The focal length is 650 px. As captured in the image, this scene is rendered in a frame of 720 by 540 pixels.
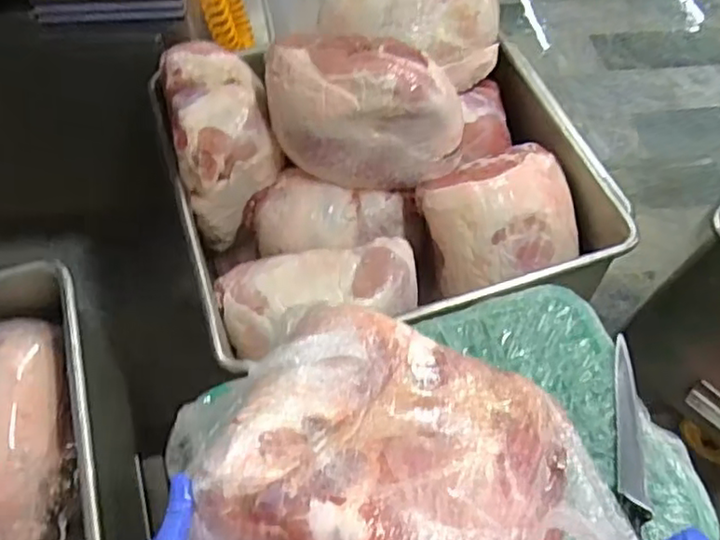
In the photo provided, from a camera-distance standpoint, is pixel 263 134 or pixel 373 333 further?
pixel 263 134

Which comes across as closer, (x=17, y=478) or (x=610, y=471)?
(x=610, y=471)

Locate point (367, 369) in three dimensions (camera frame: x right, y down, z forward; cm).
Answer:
(0.7, 9.2, 60.7)

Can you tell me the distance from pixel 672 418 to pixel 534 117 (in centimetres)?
79.2

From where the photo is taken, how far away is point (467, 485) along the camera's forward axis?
1.817 ft

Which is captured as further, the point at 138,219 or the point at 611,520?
the point at 138,219

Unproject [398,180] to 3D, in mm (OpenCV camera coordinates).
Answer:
(62, -147, 1068)

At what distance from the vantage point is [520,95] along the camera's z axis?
1.184 metres

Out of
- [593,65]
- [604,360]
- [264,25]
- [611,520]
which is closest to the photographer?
[611,520]

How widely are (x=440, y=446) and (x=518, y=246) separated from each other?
52.2cm

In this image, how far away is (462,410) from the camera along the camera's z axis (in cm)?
59.8

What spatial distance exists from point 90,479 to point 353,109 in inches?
23.54

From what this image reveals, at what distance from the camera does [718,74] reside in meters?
2.189

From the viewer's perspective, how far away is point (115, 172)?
149.5 cm

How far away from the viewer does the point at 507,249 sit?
1022 millimetres

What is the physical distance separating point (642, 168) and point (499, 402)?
4.850 feet

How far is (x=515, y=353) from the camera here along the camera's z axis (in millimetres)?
804

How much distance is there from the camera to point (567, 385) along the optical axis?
786 mm

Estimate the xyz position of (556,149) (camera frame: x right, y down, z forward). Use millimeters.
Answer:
(334, -205, 1110)

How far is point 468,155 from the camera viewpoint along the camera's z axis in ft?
3.633

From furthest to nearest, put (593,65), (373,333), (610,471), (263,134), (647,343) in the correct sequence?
(593,65) → (647,343) → (263,134) → (610,471) → (373,333)

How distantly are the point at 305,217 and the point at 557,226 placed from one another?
407 millimetres

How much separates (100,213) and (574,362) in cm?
117.2
